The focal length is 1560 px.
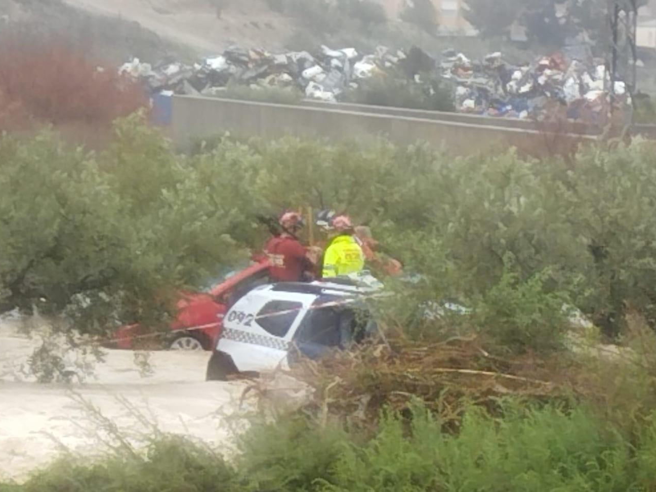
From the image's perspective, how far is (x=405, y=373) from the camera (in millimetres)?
10750

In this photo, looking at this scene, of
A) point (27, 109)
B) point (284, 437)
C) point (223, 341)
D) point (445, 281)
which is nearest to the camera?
point (284, 437)

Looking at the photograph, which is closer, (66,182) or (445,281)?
(445,281)

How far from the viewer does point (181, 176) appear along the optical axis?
2283 centimetres

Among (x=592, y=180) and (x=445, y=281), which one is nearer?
(x=445, y=281)

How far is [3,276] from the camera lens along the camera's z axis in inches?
666

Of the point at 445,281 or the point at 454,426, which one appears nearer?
the point at 454,426

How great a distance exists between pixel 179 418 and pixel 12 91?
3939cm

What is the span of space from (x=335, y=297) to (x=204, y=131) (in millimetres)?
36468

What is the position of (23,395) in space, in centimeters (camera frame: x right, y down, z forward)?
(-283, 139, 1445)

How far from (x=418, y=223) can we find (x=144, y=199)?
5087mm

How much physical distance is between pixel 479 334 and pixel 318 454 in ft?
7.77

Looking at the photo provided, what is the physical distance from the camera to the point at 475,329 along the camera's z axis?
11725mm

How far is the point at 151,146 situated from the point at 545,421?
14984 millimetres

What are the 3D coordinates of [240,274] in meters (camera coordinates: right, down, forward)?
(-1.12, 0.36, 19.87)

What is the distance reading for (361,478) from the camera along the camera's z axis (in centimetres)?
913

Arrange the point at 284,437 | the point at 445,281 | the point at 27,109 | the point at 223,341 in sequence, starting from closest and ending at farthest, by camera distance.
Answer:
1. the point at 284,437
2. the point at 445,281
3. the point at 223,341
4. the point at 27,109

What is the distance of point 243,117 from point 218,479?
131 feet

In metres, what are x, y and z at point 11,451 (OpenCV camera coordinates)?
(-2.33, 1.52, 11.46)

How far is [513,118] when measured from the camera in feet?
165

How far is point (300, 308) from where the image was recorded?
48.0 ft

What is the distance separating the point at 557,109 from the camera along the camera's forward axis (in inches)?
1612

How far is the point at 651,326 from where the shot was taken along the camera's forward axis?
15227mm
